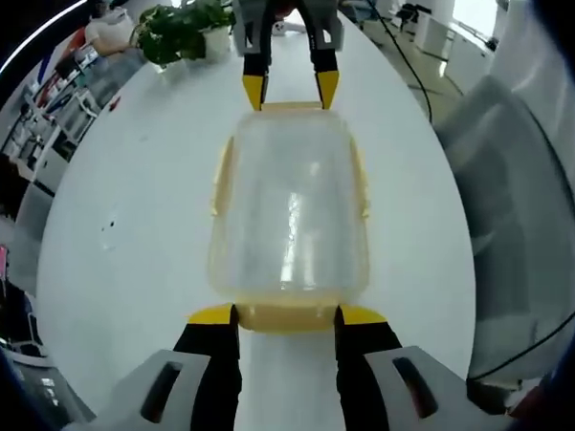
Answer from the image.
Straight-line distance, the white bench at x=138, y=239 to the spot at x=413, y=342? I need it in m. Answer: 0.406 metres.
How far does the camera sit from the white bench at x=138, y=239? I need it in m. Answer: 0.256 metres.
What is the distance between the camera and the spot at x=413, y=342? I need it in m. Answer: 0.167 metres.
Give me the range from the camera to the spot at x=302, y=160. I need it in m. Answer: 0.226 metres.
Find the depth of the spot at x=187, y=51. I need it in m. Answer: 0.398 metres.
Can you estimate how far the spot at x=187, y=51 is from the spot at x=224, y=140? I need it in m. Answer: 0.422 metres.
